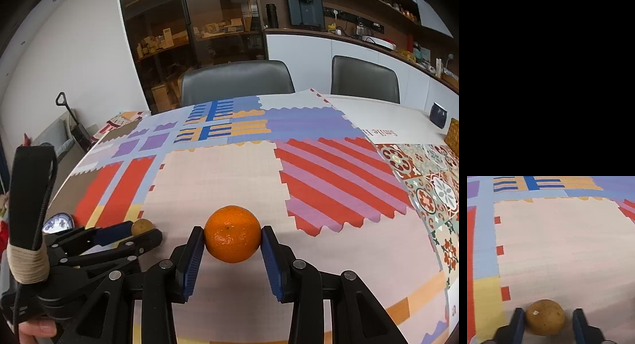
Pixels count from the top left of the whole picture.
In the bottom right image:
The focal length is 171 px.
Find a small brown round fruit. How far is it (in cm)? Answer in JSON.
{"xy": [545, 317], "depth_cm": 10.5}
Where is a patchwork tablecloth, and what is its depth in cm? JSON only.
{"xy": [567, 253], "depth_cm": 17.2}
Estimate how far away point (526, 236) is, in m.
0.180
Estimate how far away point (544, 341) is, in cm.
11.9
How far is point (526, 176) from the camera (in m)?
0.271
